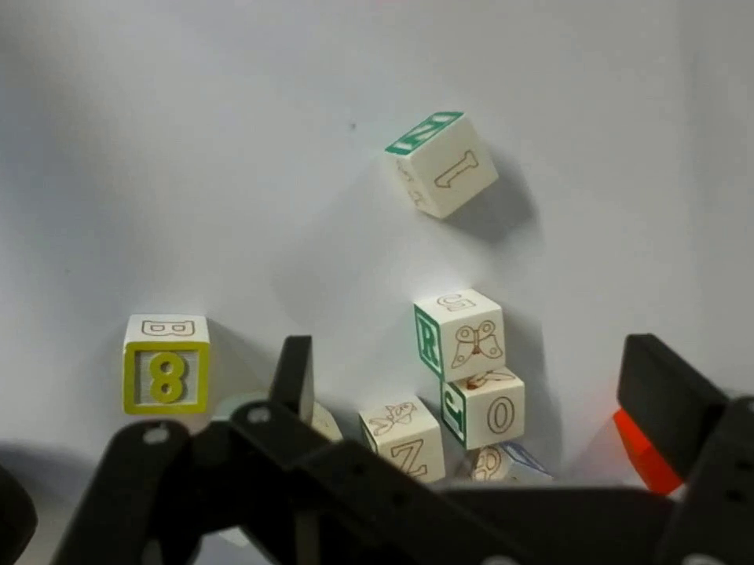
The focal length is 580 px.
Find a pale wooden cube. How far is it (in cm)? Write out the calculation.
Location: (439, 162)
Edge pixels: (415, 126), (469, 199)
Span in the image = sqrt((469 - 415)**2 + (199 - 126)**2) = 91 px
Physical span ~ 3.8 cm
Depth = focal length * physical span / span in the image = 580 * 3.8 / 91 = 24.2 cm
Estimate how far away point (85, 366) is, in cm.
23.8
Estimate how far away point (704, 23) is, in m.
0.274
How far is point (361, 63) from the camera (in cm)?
23.5
